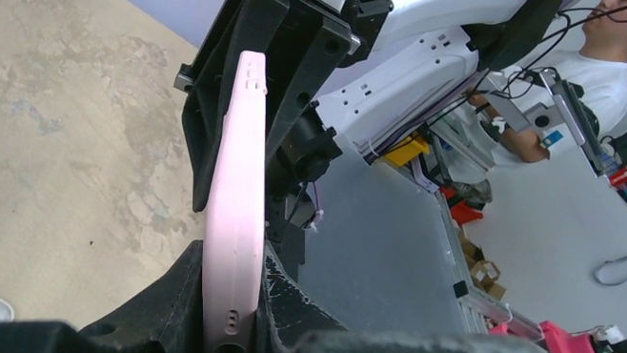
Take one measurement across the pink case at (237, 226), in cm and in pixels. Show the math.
True size ≈ 1.2 cm
Endpoints: (206, 224), (263, 228)
Size in pixels = √((263 - 206)² + (228 - 224)²) = 57 px
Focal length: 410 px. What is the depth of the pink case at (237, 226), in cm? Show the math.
Distance = focal length × true size / size in pixels = 410 × 1.2 / 57 = 8.6 cm
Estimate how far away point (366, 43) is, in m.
0.35
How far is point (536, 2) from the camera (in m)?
0.40
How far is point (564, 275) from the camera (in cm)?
229.9
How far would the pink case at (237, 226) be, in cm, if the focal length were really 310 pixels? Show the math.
Distance = focal length × true size / size in pixels = 310 × 1.2 / 57 = 6.5 cm
